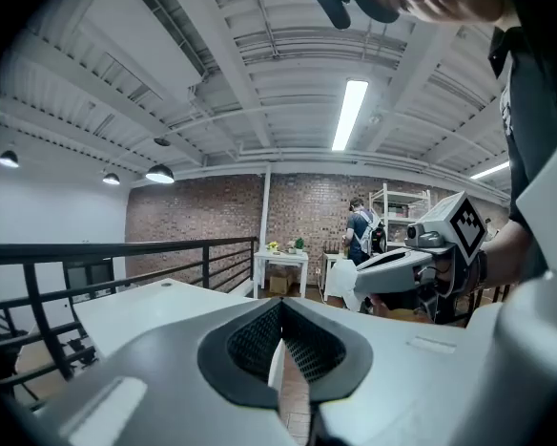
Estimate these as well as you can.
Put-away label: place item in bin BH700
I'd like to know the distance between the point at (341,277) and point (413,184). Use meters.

Somewhere around 3.96 m.

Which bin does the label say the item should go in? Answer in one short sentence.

The item should go in bin BH700.

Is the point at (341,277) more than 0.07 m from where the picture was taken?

Yes.

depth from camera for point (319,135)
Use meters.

The camera is 2.53 m from point (319,135).

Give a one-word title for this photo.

Workshop

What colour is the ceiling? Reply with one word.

White

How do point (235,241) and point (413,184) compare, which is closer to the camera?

Looks like point (235,241).

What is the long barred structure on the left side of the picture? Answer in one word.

Railing

